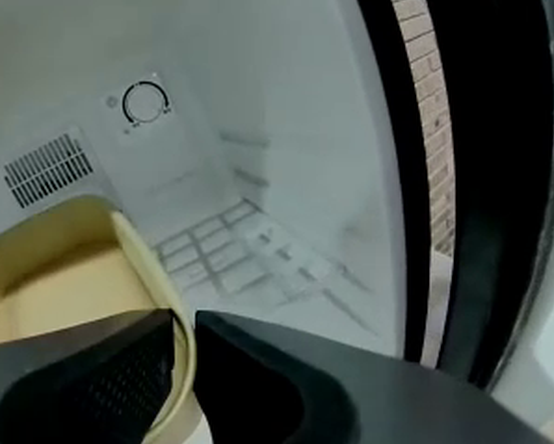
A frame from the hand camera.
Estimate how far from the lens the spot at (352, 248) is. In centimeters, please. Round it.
Around 17 centimeters
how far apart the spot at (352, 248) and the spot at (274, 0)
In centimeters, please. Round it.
Around 13 centimeters
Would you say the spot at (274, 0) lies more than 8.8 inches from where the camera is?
No
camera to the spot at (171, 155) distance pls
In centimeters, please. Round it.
Around 27 centimeters
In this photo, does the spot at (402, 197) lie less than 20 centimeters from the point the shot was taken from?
Yes
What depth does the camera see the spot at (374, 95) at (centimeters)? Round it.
Around 11 centimeters
